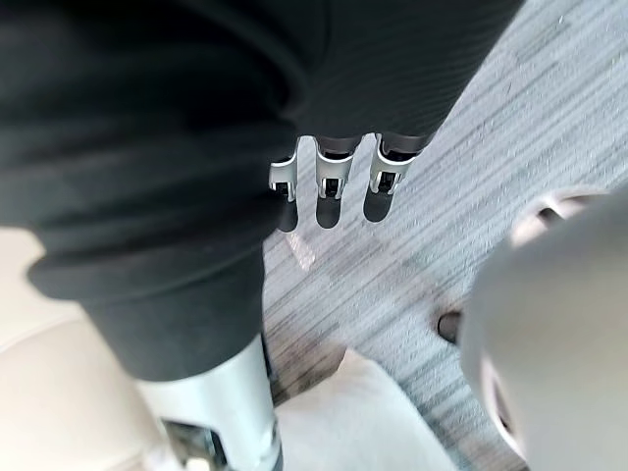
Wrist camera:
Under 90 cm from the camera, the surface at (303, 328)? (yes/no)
yes
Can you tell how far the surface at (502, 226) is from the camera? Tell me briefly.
The surface at (502, 226) sits about 54.1 cm away.
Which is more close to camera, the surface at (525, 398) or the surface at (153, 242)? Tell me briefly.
That's the surface at (153, 242).
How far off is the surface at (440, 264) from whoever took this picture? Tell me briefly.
Roughly 56.0 cm from the viewpoint.
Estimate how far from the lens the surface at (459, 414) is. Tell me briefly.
50.0 cm, roughly.
